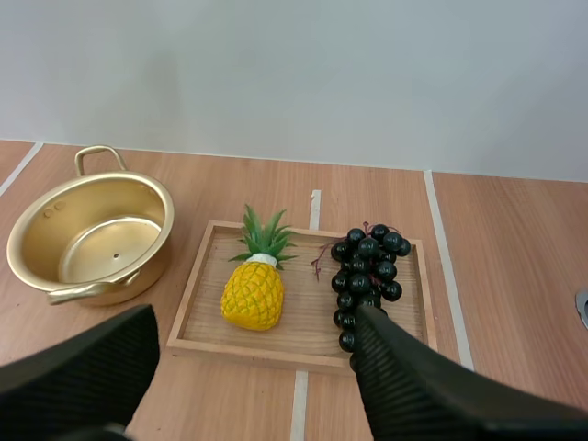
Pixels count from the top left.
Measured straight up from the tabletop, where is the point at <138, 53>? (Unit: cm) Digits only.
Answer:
15.7
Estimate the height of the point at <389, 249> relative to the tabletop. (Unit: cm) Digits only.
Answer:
5.5
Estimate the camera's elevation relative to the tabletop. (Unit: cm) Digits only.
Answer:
36.8
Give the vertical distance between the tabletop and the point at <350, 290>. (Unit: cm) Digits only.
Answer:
5.0
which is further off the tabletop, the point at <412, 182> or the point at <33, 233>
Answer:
point at <33, 233>
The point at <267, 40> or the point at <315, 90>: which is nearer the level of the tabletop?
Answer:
point at <315, 90>
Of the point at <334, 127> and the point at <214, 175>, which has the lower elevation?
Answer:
point at <214, 175>
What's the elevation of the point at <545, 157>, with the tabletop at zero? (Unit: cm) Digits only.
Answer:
4.0
